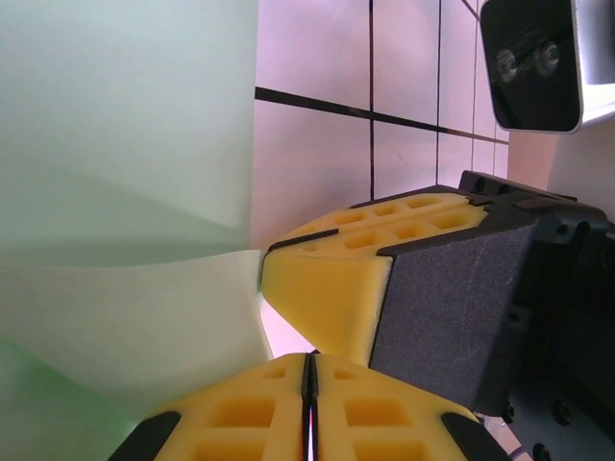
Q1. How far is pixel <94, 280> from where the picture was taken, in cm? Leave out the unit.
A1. 8.3

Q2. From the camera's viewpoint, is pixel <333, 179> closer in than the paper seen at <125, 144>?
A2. No.

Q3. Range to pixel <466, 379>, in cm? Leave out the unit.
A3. 10.2

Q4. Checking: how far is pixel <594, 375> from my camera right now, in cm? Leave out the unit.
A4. 9.2

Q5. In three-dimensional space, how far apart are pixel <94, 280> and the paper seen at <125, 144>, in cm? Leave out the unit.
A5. 3.2

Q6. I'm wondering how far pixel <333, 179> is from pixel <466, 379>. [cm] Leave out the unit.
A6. 9.0

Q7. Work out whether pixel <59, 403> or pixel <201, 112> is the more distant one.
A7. pixel <201, 112>

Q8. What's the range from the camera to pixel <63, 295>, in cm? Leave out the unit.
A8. 7.8

